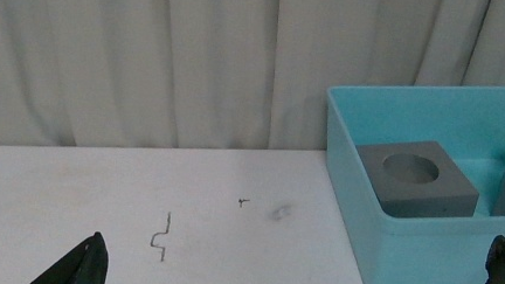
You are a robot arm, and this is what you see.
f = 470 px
- forward TCP travel left to the blue box located at <415, 258>: 192 millimetres
- shift to point the fingers at the blue box located at <415, 258>: right by 125 millimetres, then down by 191 millimetres
- the cube located at <417, 181> L/R of the gripper: right
- forward reach from the fingertips to the cube located at <417, 181>: 284 millimetres
